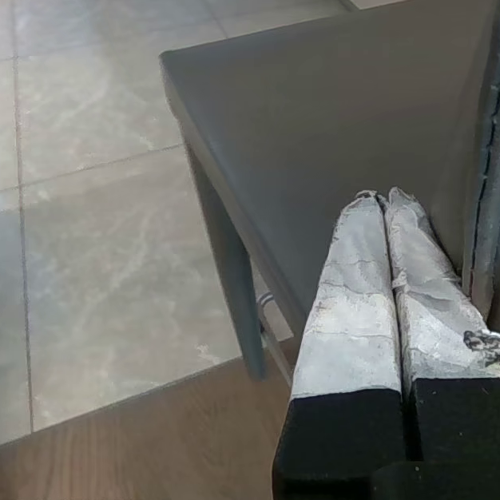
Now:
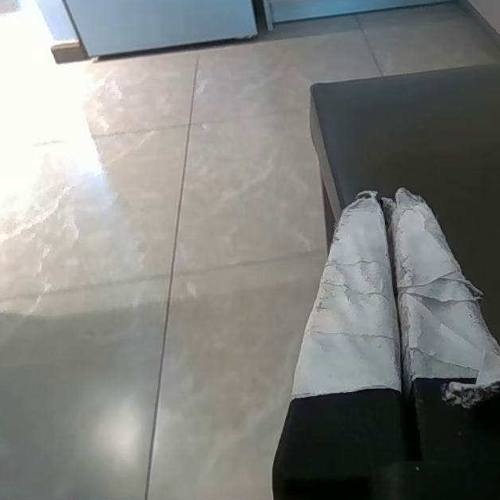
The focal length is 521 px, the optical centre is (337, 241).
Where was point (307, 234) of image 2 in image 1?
[149, 137]
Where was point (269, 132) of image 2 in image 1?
[99, 57]
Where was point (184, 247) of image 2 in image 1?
[29, 162]
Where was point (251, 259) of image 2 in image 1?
[97, 163]
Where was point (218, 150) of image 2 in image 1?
[49, 77]
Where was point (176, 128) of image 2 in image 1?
[0, 62]
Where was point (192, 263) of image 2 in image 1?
[40, 174]
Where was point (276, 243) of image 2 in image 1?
[119, 147]
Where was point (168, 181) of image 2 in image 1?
[1, 109]
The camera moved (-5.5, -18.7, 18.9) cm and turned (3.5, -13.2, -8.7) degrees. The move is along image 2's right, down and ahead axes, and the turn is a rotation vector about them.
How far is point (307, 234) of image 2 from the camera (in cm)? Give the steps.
Same point in image 1: (149, 137)
Lens distortion: small
Without the rotation = (149, 137) rotated by (-3.5, 13.2, 8.7) degrees = (291, 157)
Shift in y = 157 - 234 = -77 px
Pixels from centre = 157 - 241 = -84 px
Depth = (focal length × move down - pixels from centre × move ahead) / shift = (521 × (-18.7) - (-84) × 18.9) / (-77) = (-9742.7 - (-1587.6)) / (-77) = -8155.1 / (-77) = 105.9 cm
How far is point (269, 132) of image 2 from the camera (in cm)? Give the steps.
Same point in image 1: (99, 57)
Lens distortion: small
Without the rotation = (99, 57) rotated by (-3.5, 13.2, 8.7) degrees = (260, 81)
Shift in y = 81 - 132 = -51 px
Pixels from centre = 81 - 241 = -160 px
Depth = (focal length × move down - pixels from centre × move ahead) / shift = (521 × (-18.7) - (-160) × 18.9) / (-51) = (-9742.7 - (-3024)) / (-51) = -6718.7 / (-51) = 131.7 cm
